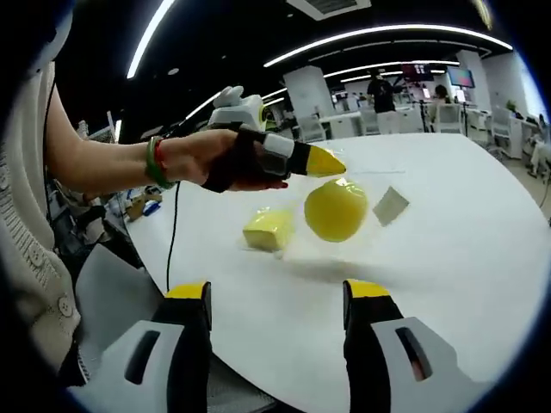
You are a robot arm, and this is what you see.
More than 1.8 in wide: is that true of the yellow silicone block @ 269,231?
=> yes
